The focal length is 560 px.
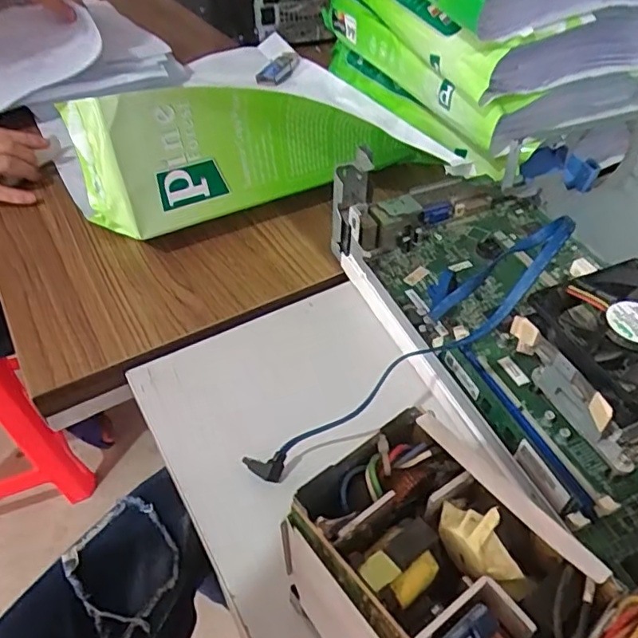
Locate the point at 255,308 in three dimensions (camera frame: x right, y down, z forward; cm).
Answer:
(-5.2, -0.9, 45.5)

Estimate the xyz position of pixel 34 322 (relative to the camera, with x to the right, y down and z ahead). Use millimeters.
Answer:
(-230, 3, 450)

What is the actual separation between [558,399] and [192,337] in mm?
266

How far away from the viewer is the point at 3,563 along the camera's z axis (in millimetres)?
1076

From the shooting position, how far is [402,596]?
20.6cm

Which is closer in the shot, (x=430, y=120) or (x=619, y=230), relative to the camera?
(x=619, y=230)

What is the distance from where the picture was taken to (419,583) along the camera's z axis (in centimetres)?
21.1

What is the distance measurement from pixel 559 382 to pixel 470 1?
33.7 centimetres

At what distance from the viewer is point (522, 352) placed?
417 mm

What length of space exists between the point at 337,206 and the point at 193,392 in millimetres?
197

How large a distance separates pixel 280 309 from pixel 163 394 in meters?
0.115

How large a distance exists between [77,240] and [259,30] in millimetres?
613

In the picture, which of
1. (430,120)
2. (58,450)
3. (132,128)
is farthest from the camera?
(58,450)

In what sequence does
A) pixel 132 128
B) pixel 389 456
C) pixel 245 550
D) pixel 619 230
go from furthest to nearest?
pixel 619 230
pixel 132 128
pixel 245 550
pixel 389 456

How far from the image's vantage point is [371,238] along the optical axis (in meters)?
0.490

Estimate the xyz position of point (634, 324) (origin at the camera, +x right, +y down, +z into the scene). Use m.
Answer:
(0.190, 0.004, 0.335)

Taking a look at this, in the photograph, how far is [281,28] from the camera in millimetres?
1005

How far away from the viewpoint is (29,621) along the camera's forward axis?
1.572 ft

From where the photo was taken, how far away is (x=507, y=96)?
1.705 feet

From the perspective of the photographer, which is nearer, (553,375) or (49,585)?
(553,375)

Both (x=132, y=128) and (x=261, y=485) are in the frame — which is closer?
(x=261, y=485)

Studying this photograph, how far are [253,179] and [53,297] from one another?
211mm

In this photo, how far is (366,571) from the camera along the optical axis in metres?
0.207
